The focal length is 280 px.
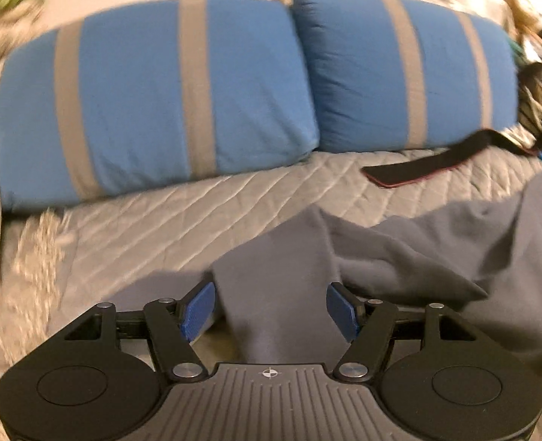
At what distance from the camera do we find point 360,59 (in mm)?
404

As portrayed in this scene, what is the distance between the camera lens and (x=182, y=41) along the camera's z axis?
1.140ft

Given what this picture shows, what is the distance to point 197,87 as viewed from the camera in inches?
14.72

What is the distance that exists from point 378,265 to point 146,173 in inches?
14.23

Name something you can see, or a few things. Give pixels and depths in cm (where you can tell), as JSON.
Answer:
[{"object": "black strap", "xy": [426, 160], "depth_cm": 44.7}, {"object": "quilted bedcover", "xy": [150, 217], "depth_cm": 39.3}, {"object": "grey fleece garment", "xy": [414, 255]}]

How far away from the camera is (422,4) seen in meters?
0.384

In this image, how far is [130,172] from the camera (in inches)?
15.79

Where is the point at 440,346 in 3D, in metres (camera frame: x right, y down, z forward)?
(0.047, 0.035, 0.061)

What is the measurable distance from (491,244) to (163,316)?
14.10 inches

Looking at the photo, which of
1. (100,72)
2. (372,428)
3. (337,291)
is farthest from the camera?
(100,72)

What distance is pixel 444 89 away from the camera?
43.2 centimetres

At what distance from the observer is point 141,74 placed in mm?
344

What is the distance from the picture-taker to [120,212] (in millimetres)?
404

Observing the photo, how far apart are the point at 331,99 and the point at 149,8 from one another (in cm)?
34.6

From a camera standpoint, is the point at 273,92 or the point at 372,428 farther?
the point at 273,92

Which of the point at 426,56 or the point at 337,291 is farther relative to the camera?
the point at 426,56

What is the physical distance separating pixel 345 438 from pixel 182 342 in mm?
52

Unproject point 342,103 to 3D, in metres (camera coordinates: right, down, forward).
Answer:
(0.121, -0.199, 0.436)
